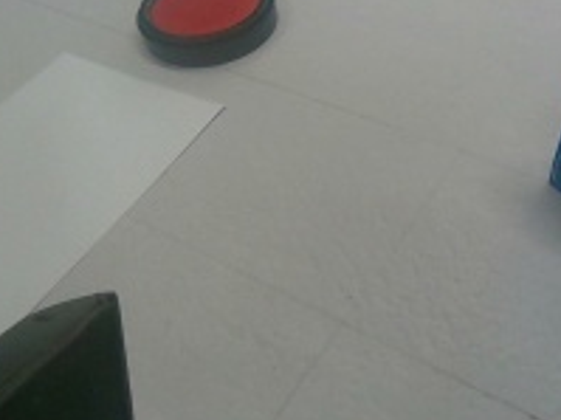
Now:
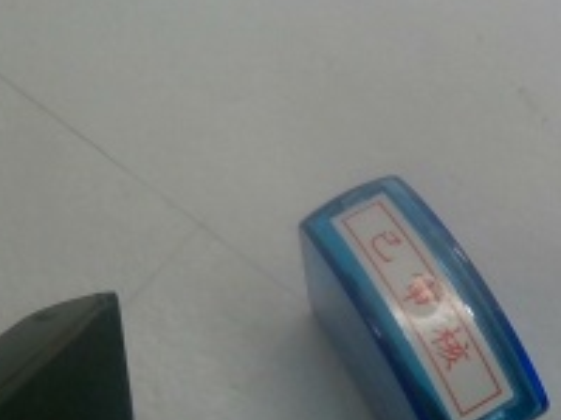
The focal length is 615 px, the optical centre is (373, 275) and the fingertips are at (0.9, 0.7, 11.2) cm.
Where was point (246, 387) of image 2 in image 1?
[522, 225]
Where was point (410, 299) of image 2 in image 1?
out of view
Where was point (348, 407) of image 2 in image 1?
out of view
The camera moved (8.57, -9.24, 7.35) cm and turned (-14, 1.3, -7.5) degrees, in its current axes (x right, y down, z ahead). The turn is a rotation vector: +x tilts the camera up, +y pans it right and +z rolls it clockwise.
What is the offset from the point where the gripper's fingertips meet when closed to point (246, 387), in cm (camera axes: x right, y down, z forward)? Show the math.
In image 1: (522, 225)
Lens distortion: small
With the camera's turn undone = (522, 225) rotated by (14, -1.3, 7.5) degrees = (530, 89)
Shift in y = 89 - 387 = -298 px
Pixels from centre = 89 - 275 = -186 px
Depth = (focal length * move down - pixels from centre * move ahead) / shift = (615 * (-9.24) - (-186) * 7.35) / (-298) = (-5682.6 - (-1367.1)) / (-298) = -4315.5 / (-298) = 14.5 cm
Right of the camera = (x - centre x) * depth / focal length = (246 - 373) * 14.5 / 615 = -3.0 cm
Down from the camera = (y - centre y) * depth / focal length = (387 - 275) * 14.5 / 615 = 2.6 cm
Offset = (right, down, depth) - fingertips = (-3.0, 2.6, 14.5) - (0.9, 0.7, 11.2) = (-3.9, 1.9, 3.3) cm
Would closing now pinch that exact spot? no
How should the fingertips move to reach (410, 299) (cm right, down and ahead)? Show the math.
In image 1: out of view, so can't triangulate
Depth by eye ≈ 9.1 cm
Right of the camera = (x - centre x) * depth / focal length = (410 - 373) * 9.1 / 615 = 0.5 cm
Down from the camera = (y - centre y) * depth / focal length = (299 - 275) * 9.1 / 615 = 0.4 cm
Offset = (right, down, depth) - fingertips = (0.5, 0.4, 9.1) - (0.9, 0.7, 11.2) = (-0.4, -0.3, -2.1) cm
Would closing now pinch that exact spot? yes
